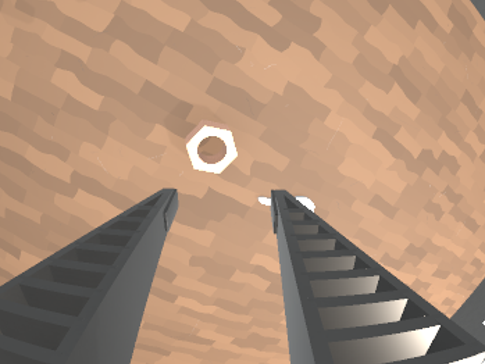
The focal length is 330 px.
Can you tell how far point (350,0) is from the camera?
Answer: 0.211 metres, roughly.
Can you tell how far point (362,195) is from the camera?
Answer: 0.288 metres, roughly.
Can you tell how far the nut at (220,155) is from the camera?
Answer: 0.237 metres, roughly.
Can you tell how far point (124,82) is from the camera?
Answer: 0.210 metres, roughly.
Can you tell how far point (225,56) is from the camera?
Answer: 0.215 metres, roughly.
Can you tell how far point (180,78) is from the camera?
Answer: 0.216 metres, roughly.
